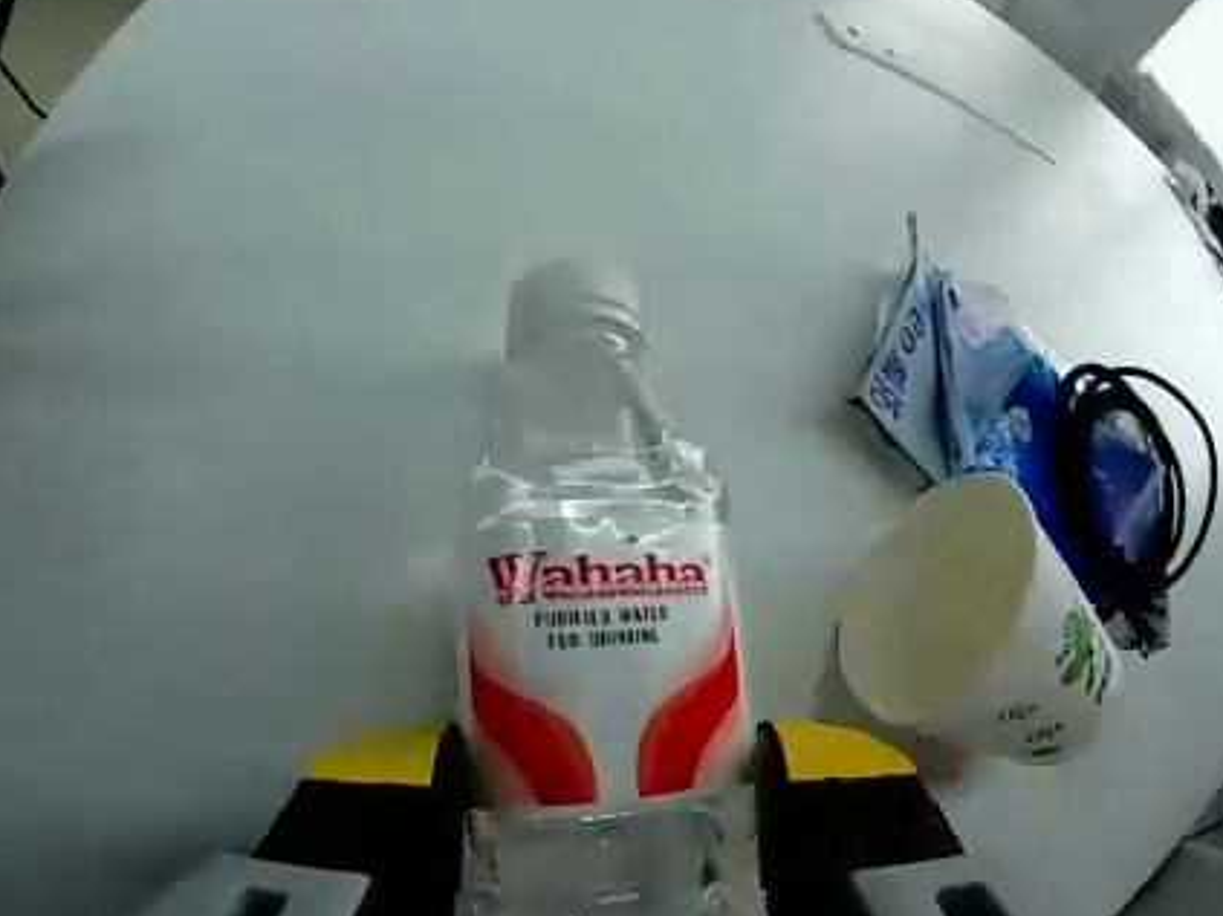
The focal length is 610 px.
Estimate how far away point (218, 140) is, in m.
0.171
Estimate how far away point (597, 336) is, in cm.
13.0
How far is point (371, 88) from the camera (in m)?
0.199
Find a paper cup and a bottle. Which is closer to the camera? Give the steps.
Paper cup: pixel (975, 645), depth ≈ 11.5 cm
Bottle: pixel (608, 868), depth ≈ 8.2 cm
Comparison: 8.2 < 11.5
Closer to the camera: bottle
